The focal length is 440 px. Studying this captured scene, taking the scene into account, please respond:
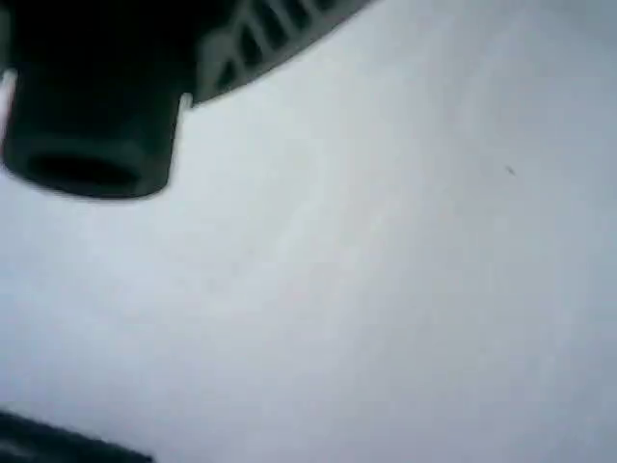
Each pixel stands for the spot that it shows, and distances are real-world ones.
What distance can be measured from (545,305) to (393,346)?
93 mm

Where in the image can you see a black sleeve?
[92,117]

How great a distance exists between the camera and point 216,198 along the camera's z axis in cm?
24.3

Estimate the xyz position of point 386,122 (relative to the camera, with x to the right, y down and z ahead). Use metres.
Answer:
(0.045, -0.055, 0.238)

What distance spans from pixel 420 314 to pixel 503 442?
0.351 ft

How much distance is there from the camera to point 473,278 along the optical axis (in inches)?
10.18

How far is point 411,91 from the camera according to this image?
234 millimetres

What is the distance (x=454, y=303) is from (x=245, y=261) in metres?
0.127

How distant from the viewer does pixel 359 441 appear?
280 mm

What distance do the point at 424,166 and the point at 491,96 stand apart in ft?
0.164

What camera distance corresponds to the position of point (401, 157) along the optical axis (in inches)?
9.52

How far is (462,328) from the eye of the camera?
26.6cm

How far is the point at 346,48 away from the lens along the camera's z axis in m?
0.228

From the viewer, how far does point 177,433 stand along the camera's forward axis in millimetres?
274

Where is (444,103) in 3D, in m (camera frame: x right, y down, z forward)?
(0.076, -0.065, 0.237)
